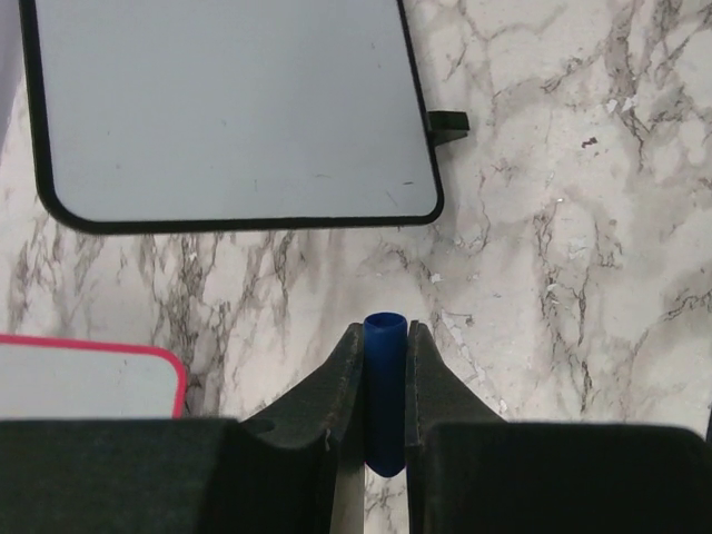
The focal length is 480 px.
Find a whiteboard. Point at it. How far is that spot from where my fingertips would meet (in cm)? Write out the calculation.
Where the fingertips would meet: pixel (390, 334), depth ≈ 14.9 cm
Whiteboard: pixel (227, 111), depth ≈ 24.3 cm
Ahead = object depth - fingertip depth = 24.3 - 14.9 = 9.4 cm
Right of the fingertips ≈ -8.7 cm
Down from the fingertips ≈ -10.1 cm
Total distance = √(ahead² + right² + down²) = √(9.4² + (-8.7)² + (-10.1)²) = 16.3 cm
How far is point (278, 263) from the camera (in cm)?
38.1
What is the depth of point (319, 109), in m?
0.275
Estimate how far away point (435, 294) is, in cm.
33.2
